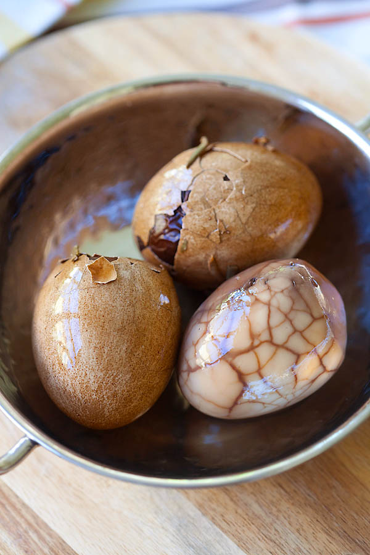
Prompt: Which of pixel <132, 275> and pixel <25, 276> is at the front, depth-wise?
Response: pixel <132, 275>

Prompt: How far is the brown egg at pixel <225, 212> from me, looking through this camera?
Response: 229 millimeters

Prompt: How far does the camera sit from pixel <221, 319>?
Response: 215 millimeters

